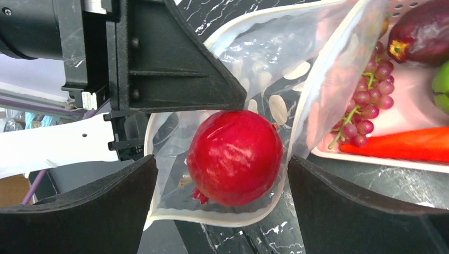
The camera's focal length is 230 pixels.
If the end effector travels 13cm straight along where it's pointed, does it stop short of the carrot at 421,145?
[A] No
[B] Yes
A
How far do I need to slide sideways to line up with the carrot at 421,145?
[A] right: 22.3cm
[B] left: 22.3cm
A
